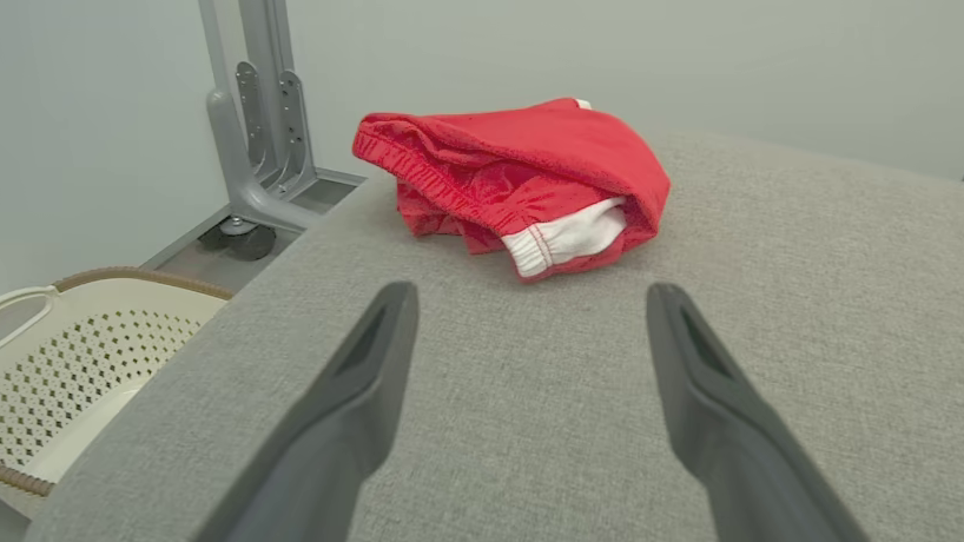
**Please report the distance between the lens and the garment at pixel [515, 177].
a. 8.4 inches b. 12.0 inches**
b

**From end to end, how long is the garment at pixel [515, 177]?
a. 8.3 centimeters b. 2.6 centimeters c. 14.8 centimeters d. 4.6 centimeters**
c

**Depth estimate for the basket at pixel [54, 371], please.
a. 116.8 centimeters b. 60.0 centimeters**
b

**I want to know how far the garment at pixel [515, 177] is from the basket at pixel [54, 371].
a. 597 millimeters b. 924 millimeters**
a

